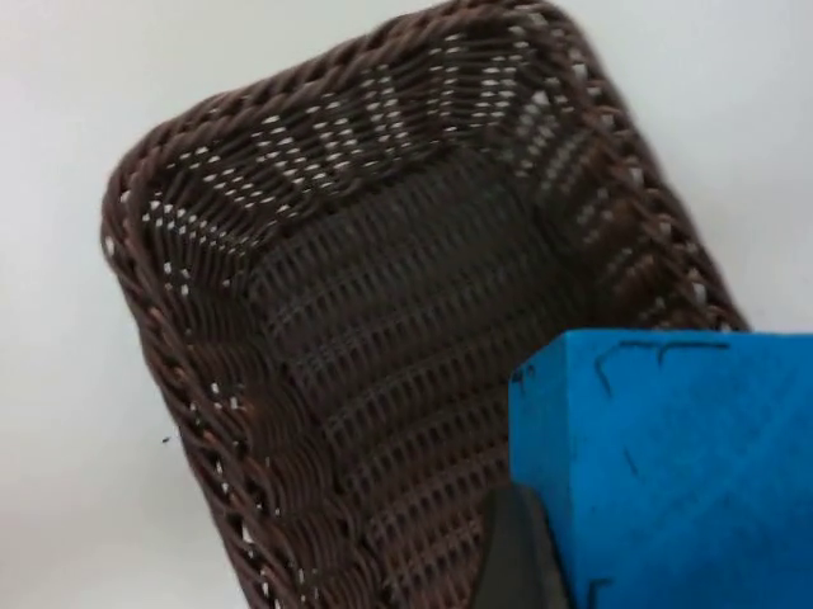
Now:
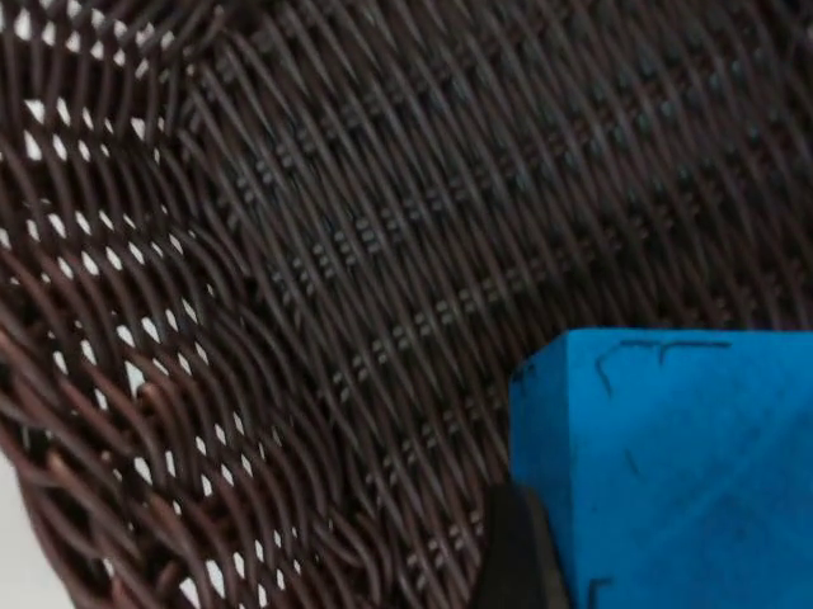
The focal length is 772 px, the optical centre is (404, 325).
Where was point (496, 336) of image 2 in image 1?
[418, 393]
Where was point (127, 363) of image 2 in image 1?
[230, 397]
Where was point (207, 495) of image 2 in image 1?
[267, 466]
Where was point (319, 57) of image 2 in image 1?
[325, 250]
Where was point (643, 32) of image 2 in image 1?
[488, 242]
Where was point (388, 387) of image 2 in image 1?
[359, 422]
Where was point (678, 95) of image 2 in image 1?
[506, 272]
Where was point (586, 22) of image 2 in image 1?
[460, 236]
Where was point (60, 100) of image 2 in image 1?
[196, 269]
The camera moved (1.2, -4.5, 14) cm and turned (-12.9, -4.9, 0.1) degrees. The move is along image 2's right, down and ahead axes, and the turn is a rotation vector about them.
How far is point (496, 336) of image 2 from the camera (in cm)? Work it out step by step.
In image 1: (418, 393)
Lens distortion: small
Corrected for the turn = (418, 393) rotated by (12.9, 4.9, -0.1) degrees = (485, 218)
Shift in y = 218 − 336 = -118 px
Pixels from centre = 218 − 325 = -107 px
Depth = (focal length × move down − pixels from centre × move ahead) / shift = (772 × (-4.5) − (-107) × 14) / (-118) = (-3474 − (-1498)) / (-118) = -1976 / (-118) = 16.7 cm
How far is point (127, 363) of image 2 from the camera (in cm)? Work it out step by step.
In image 1: (230, 397)
Lens distortion: small
Corrected for the turn = (230, 397) rotated by (12.9, 4.9, -0.1) degrees = (298, 223)
Shift in x = 298 − 127 = 171 px
Pixels from centre = 298 − 404 = -106 px
Depth = (focal length × move right − pixels from centre × move ahead) / shift = (772 × 1.2 − (-106) × 14) / 171 = (926.4 − (-1484)) / 171 = 2410.4 / 171 = 14.1 cm
